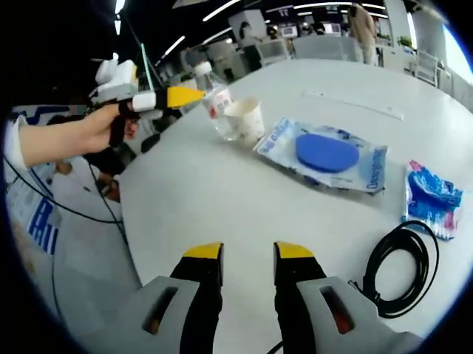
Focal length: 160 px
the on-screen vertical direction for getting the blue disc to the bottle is up
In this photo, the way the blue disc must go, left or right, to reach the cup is left.
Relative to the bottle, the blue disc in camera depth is closer.
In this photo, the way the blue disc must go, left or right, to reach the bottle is left.
